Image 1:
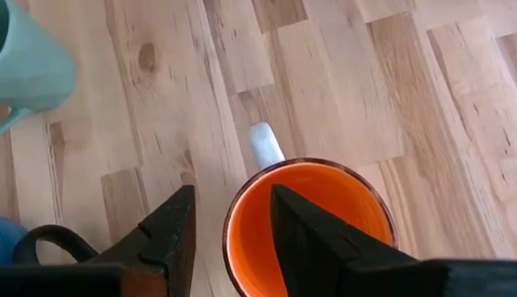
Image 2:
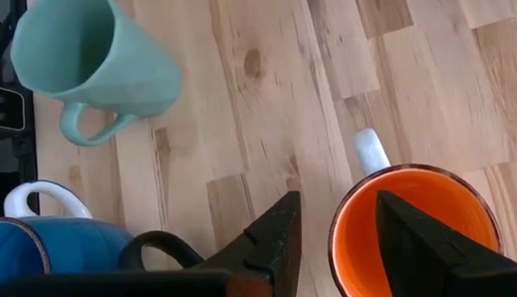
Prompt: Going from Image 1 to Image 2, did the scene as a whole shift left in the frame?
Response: No

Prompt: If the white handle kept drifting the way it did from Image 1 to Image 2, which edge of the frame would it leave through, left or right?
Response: Right

